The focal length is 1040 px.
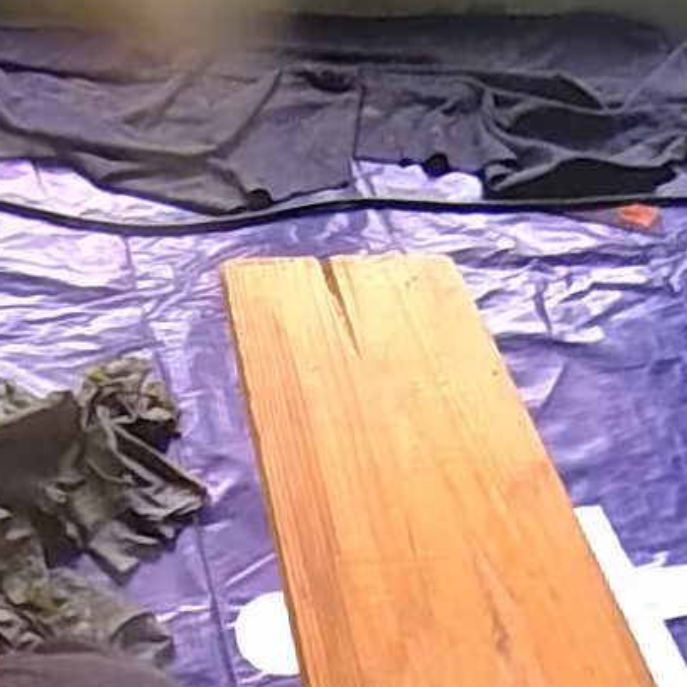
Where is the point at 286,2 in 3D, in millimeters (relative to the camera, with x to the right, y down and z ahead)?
(-93, -561, 1686)

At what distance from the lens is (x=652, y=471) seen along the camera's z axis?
1180mm

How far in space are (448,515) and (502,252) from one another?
2.923 ft

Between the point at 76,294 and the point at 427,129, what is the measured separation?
2.059 ft

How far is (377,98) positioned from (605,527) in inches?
29.59

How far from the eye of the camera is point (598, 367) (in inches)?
50.63

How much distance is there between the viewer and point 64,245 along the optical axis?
4.095ft

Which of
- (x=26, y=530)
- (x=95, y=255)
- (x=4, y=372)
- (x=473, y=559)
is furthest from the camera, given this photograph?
(x=95, y=255)

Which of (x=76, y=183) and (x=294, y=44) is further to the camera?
(x=294, y=44)

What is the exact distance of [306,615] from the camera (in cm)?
48.5

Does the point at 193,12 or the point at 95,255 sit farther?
the point at 193,12

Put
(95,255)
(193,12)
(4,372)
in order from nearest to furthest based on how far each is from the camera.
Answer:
1. (4,372)
2. (95,255)
3. (193,12)

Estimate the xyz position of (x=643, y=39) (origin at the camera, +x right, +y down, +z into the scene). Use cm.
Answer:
(49.4, -50.5, 177.3)

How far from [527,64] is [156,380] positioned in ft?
2.951

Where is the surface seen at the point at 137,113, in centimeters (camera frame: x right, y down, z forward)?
(-29.1, -32.6, 144.3)

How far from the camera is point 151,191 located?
52.74 inches

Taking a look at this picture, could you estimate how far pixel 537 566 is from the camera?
52.7 cm

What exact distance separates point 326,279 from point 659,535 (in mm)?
623

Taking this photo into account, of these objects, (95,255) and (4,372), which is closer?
(4,372)

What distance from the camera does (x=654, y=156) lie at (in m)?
1.617

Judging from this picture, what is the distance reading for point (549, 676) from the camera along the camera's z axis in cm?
48.6

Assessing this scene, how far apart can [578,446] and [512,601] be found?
70.3 centimetres

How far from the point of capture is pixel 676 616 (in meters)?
1.059
